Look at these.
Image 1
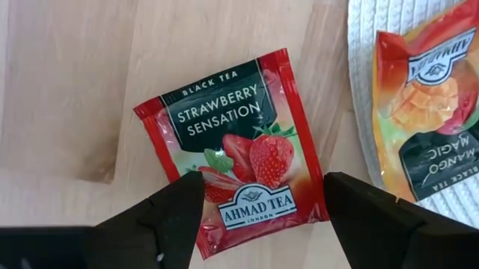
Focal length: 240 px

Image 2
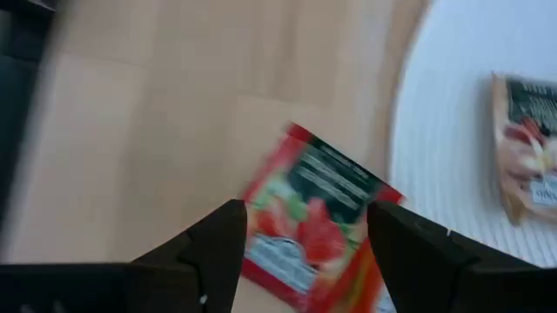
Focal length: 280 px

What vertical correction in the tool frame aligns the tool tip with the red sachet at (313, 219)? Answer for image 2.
down 1.7 cm
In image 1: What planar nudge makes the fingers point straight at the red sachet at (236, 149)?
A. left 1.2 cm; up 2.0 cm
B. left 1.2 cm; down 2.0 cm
A.
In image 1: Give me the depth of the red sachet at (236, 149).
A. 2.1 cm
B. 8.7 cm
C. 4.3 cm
B.
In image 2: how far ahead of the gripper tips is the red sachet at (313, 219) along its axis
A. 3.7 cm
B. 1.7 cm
B.
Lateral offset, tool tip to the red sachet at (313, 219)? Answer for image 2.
right 0.5 cm
